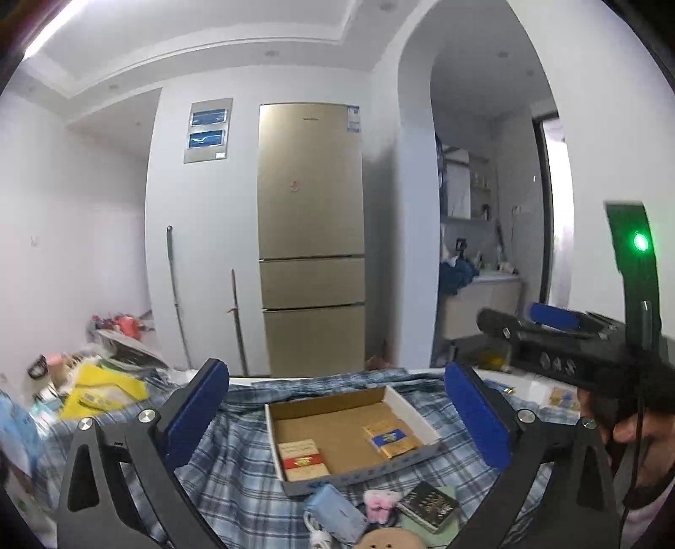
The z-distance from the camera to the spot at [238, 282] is 1.67 metres.
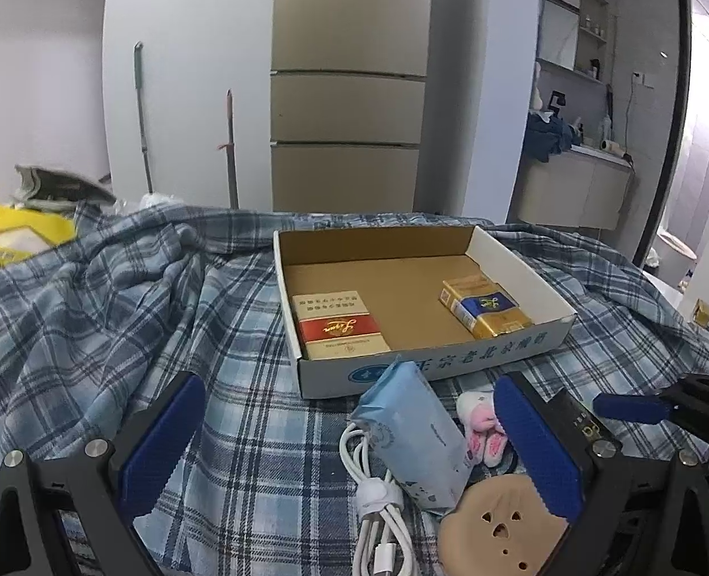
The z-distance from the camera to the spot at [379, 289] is 0.34 metres.
